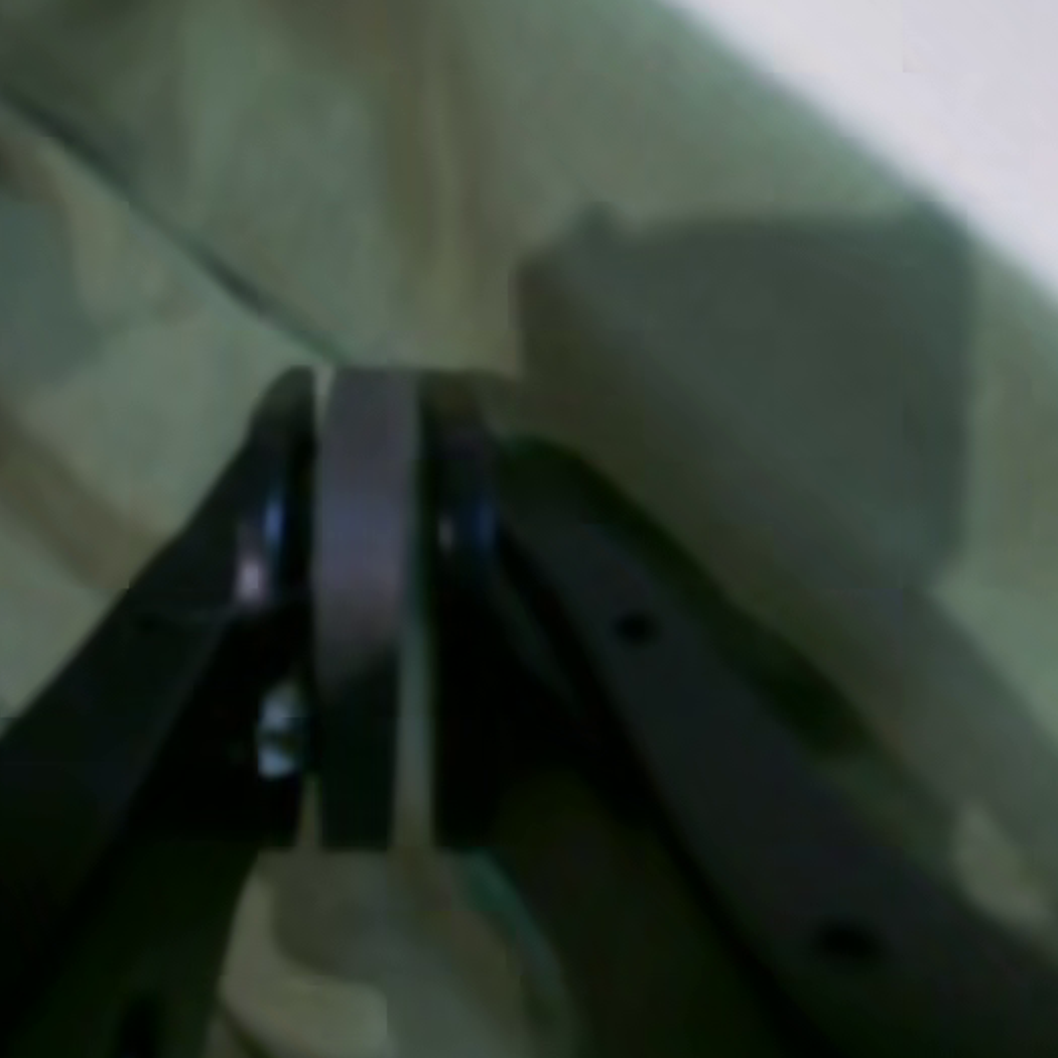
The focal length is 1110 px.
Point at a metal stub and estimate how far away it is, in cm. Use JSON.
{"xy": [373, 436], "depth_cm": 9.6}
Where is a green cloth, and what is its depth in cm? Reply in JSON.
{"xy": [186, 103], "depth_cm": 15.3}
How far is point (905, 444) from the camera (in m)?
0.12
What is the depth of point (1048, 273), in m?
0.11
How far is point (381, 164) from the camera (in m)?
0.14
